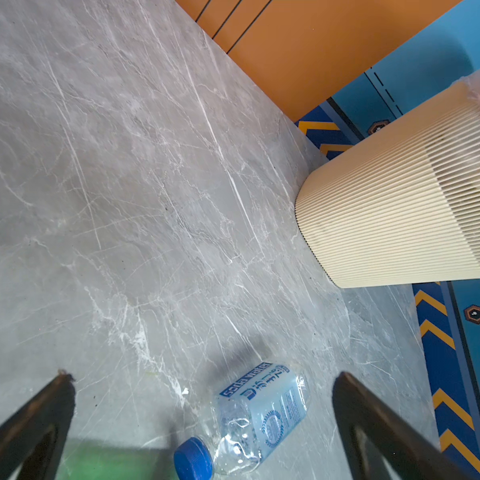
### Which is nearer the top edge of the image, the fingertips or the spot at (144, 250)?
The spot at (144, 250)

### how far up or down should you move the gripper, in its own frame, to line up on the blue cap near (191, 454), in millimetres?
163 millimetres down

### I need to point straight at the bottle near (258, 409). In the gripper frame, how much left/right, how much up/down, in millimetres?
53 millimetres right and 162 millimetres down

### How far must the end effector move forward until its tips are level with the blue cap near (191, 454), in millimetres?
Around 62 millimetres

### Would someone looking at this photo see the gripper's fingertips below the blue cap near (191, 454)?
No

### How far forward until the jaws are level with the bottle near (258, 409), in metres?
Around 0.096 metres

